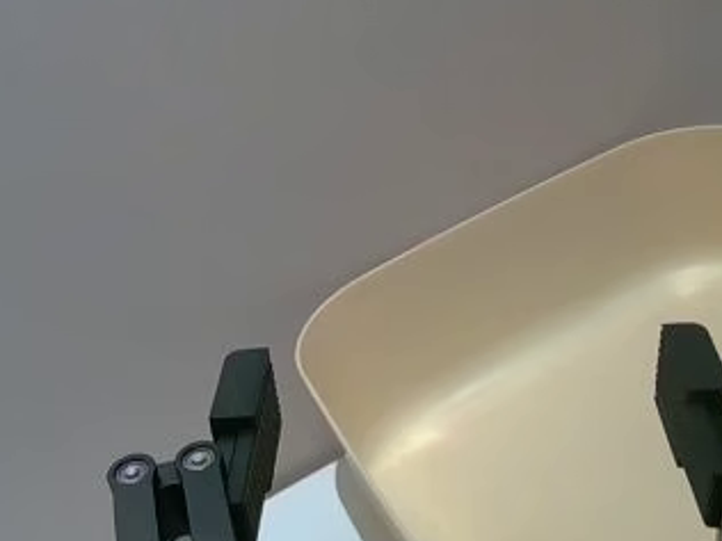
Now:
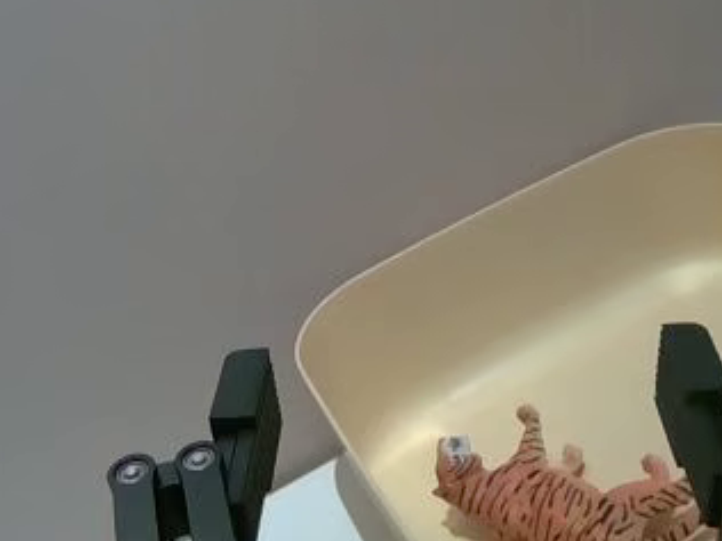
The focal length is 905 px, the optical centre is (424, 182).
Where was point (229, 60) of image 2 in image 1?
[231, 63]
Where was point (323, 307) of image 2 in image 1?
[324, 308]
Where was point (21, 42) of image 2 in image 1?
[25, 45]
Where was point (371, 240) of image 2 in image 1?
[372, 242]
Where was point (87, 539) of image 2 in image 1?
[90, 540]
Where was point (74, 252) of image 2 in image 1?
[77, 254]
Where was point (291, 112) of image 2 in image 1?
[292, 115]
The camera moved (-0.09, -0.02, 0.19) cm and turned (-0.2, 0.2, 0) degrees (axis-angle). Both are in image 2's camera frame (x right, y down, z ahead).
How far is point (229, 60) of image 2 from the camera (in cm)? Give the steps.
Same point in image 1: (231, 63)
Lens distortion: small
With the camera's turn undone = (231, 63) rotated by (0.2, -0.2, 0) degrees = (228, 60)
Disparity in x = 228 − 229 = -1 px, too small to triangulate
Depth by eye ≈ 36.1 cm
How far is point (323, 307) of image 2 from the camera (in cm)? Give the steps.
Same point in image 1: (324, 308)
Lens distortion: small
With the camera's turn undone = (324, 308) rotated by (0.2, -0.2, 0) degrees = (321, 305)
Disparity in x = 321 − 323 = -2 px, too small to triangulate
Depth by eye ≈ 39.2 cm
